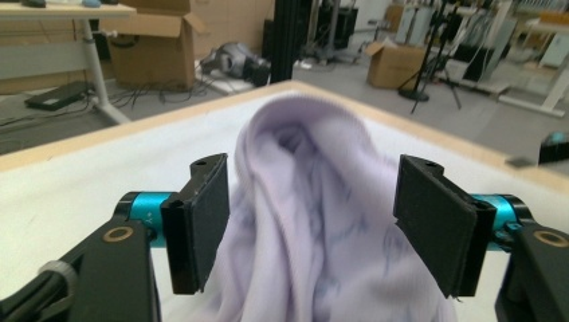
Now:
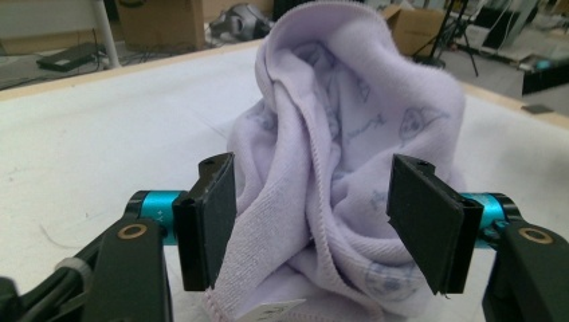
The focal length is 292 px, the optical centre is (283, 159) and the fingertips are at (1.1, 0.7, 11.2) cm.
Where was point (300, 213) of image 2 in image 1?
out of view
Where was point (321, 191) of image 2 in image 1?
out of view
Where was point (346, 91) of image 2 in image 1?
[329, 184]
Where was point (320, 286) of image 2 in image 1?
out of view
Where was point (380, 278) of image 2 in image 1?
out of view
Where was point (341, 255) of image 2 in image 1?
out of view
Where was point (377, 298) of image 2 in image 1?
out of view
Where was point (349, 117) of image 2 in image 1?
[332, 214]
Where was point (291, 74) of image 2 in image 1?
[271, 169]
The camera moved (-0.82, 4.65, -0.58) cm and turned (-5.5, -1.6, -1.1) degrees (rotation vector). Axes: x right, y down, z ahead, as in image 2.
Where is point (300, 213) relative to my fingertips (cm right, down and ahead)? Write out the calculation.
In image 1: out of view, so can't triangulate
Depth by eye ~ 15.1 cm
Right of the camera = (x - centre x) * depth / focal length = (300 - 283) * 15.1 / 292 = 0.9 cm
Down from the camera = (y - centre y) * depth / focal length = (213 - 159) * 15.1 / 292 = 2.8 cm
From the fingertips = (right, down, depth) - fingertips = (0.9, 2.8, 15.1) - (1.1, 0.7, 11.2) = (-0.2, 2.1, 3.9) cm
Is that point where the fingertips would close? no
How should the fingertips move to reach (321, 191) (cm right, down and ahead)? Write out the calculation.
In image 1: out of view, so can't triangulate
Depth by eye ~ 14.7 cm
Right of the camera = (x - centre x) * depth / focal length = (321 - 283) * 14.7 / 292 = 1.9 cm
Down from the camera = (y - centre y) * depth / focal length = (191 - 159) * 14.7 / 292 = 1.6 cm
From the fingertips = (right, down, depth) - fingertips = (1.9, 1.6, 14.7) - (1.1, 0.7, 11.2) = (0.8, 0.9, 3.5) cm
Is that point where the fingertips would close? no
